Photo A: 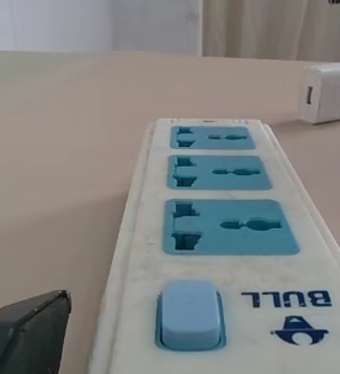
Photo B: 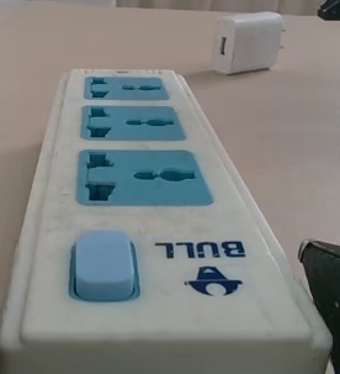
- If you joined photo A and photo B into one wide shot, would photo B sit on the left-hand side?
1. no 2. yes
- 1. no
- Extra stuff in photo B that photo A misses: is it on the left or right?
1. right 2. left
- 1. right
